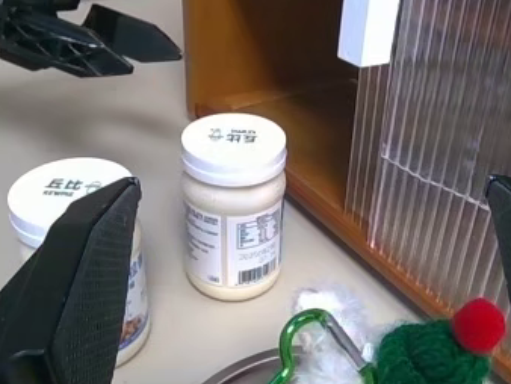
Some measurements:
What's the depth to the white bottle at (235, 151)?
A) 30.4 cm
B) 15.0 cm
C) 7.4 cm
A)
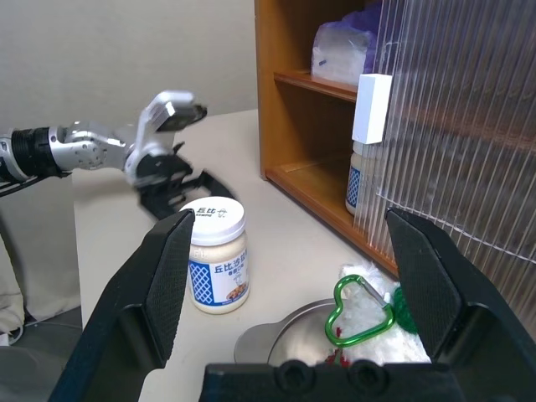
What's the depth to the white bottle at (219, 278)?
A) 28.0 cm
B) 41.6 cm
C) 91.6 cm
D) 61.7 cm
A)
